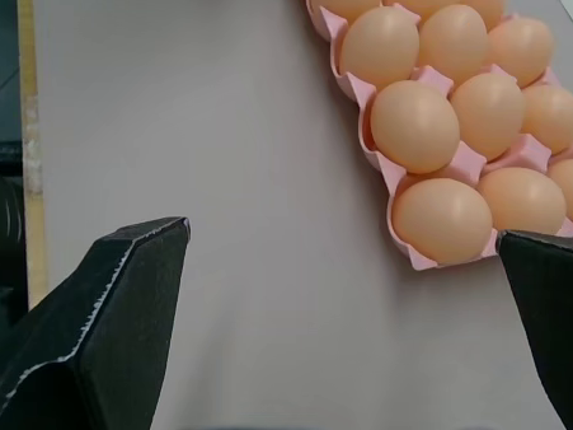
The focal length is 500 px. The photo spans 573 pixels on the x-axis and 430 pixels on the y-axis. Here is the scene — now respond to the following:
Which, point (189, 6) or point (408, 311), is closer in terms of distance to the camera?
point (408, 311)

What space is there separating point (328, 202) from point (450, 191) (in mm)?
65

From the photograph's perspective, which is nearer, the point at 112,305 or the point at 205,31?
the point at 112,305

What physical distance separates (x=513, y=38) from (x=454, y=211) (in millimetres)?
126

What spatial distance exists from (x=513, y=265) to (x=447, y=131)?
0.149 m

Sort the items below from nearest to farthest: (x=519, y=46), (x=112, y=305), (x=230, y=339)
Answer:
1. (x=112, y=305)
2. (x=230, y=339)
3. (x=519, y=46)

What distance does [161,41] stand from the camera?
29.3 cm

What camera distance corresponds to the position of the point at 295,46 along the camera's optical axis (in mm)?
310

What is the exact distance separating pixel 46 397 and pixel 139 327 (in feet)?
0.062

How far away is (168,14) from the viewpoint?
0.993ft

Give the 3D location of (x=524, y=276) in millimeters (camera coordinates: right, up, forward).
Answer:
(45, -12, 92)

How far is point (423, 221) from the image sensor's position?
224 millimetres

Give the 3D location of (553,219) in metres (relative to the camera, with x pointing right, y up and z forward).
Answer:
(0.128, -0.002, 0.234)

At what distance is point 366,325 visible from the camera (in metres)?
0.233

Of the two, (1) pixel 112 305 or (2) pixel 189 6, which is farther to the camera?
(2) pixel 189 6

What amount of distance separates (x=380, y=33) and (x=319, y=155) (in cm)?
7.1

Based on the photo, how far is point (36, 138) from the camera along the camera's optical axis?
248 mm

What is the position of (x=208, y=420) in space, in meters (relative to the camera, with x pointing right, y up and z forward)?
(-0.031, -0.083, 0.204)

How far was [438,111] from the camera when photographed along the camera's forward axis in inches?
9.13

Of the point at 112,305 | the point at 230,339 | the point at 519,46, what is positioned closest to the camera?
the point at 112,305

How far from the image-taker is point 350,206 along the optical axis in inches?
10.45

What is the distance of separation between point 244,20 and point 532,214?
0.203 metres

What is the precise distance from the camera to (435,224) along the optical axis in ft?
0.726
